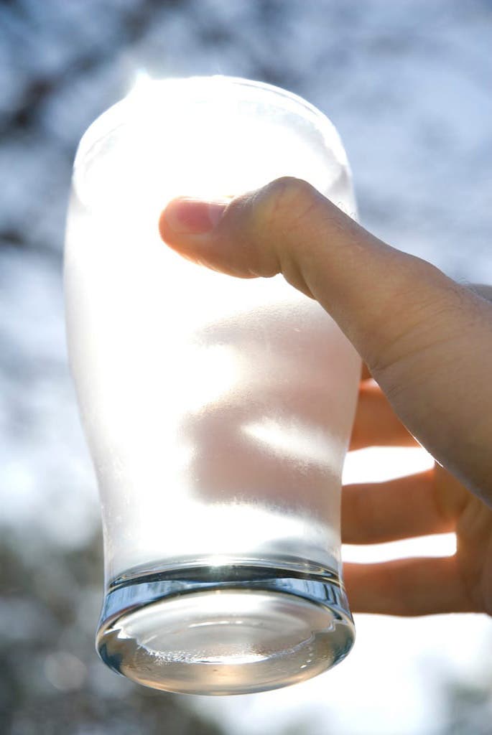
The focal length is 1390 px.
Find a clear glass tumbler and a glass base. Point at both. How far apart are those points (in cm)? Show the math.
Clear glass tumbler: at (210, 399), depth: about 32.6 cm
Glass base: at (224, 628), depth: about 32.5 cm
Offset in the image plane: about 5.3 cm
Depth offset = 32.6 - 32.5 = 0.1 cm
Straight-line distance = sqrt(offset in the image plane^2 + depth offset^2) = sqrt(5.3^2 + 0.1^2) = 5.3 cm
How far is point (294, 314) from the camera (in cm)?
33.7
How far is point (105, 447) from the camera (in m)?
0.344
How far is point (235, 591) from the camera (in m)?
0.315
